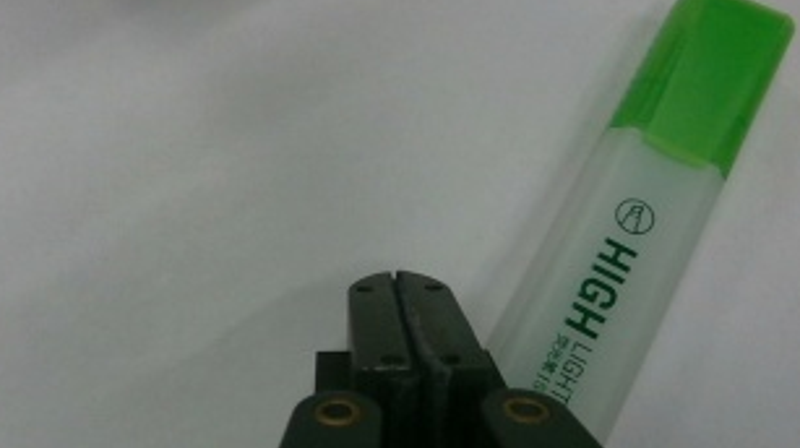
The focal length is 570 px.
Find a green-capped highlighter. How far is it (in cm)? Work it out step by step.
Position in the image: (577, 329)
Opposite edges: (583, 175), (699, 229)
Apparent span = √((699 − 583)² + (229 − 175)²) = 128 px
Real span ≈ 2.5 cm
Distance = focal length × real span / apparent span = 570 × 2.5 / 128 = 11.1 cm
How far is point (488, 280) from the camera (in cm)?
11.8
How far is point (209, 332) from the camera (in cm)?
11.7
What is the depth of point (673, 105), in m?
0.12
